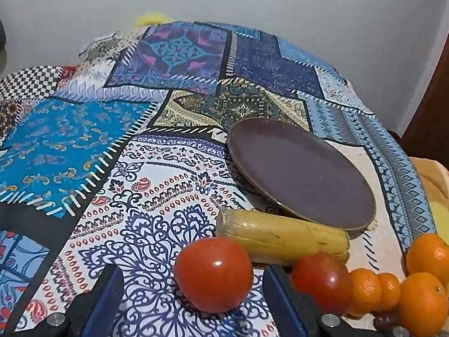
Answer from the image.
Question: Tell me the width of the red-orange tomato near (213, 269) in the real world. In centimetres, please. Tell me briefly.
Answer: Probably around 4.3cm.

